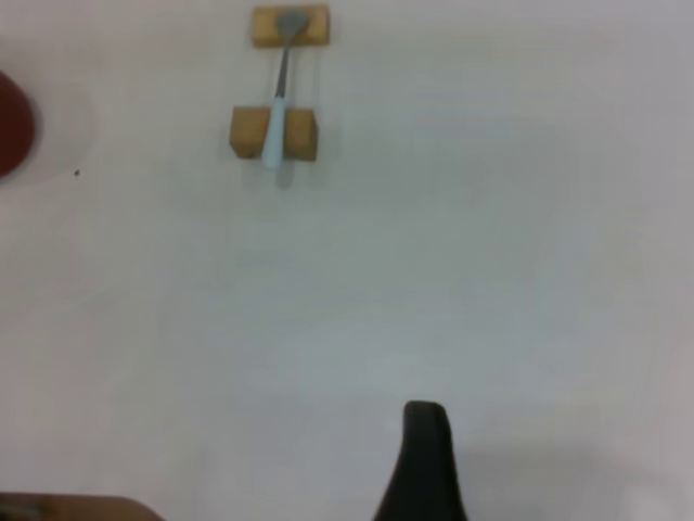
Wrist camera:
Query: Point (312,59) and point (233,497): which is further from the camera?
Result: Point (312,59)
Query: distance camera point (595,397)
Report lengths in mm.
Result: 443mm
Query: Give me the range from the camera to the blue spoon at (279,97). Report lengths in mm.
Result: 506mm
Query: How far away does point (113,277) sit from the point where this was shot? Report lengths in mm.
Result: 507mm
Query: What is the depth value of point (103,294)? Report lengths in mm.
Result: 504mm
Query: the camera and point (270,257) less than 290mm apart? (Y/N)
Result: N
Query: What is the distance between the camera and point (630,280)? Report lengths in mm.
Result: 462mm
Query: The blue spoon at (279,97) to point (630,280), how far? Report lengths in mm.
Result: 288mm
